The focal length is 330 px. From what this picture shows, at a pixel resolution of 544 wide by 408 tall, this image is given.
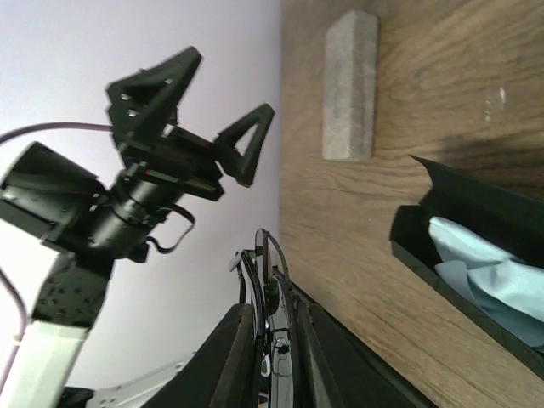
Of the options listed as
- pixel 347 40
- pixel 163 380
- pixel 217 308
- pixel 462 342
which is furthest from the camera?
pixel 217 308

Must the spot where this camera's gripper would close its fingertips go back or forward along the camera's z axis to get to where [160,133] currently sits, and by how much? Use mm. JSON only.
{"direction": "forward", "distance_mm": 146}

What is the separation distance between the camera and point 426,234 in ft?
0.96

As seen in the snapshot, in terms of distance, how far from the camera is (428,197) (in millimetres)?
289

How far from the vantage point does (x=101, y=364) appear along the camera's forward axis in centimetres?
70.5

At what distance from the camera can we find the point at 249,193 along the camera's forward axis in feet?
2.50

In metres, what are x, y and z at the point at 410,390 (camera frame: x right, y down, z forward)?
(0.138, 0.185, 0.325)

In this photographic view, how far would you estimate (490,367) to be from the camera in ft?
0.80

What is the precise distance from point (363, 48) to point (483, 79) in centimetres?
15.1

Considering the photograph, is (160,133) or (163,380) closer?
(160,133)

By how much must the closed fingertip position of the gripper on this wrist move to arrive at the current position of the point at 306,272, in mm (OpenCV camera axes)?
(61, 85, 484)

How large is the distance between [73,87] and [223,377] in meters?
0.75

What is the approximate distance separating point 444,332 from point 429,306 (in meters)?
0.03

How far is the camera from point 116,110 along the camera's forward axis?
0.24 metres

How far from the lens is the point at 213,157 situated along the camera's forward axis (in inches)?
13.45

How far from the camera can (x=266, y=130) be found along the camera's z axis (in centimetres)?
31.6

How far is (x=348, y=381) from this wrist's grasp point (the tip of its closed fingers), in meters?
0.04

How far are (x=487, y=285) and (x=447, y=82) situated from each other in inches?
6.55

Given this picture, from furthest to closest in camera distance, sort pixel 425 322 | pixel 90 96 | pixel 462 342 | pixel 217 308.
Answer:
pixel 217 308, pixel 90 96, pixel 425 322, pixel 462 342

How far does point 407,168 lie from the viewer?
12.83 inches

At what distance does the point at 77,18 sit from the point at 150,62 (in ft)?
0.50

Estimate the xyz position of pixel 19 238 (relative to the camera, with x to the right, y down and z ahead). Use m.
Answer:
(-0.465, 0.064, 0.609)

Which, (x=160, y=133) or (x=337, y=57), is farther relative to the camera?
(x=337, y=57)

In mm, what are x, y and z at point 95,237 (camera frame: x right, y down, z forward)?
(-164, 32, 309)

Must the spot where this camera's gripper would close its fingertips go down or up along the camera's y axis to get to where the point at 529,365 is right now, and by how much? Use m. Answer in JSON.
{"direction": "down", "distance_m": 0.059}

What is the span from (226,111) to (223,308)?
0.45m

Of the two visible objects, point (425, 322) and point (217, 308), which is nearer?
point (425, 322)
